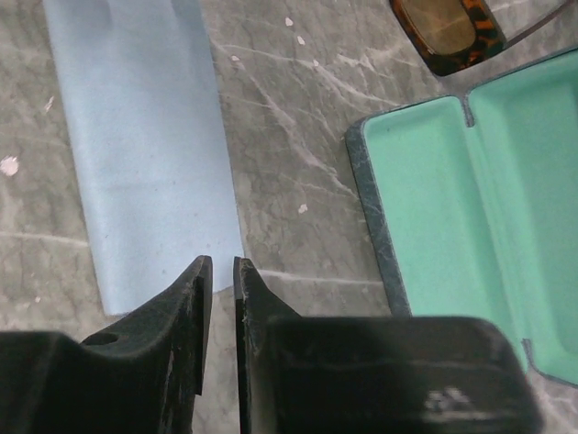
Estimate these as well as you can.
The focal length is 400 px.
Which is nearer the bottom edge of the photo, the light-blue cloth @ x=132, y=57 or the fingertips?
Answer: the fingertips
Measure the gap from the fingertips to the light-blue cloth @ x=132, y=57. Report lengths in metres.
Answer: 0.102 m
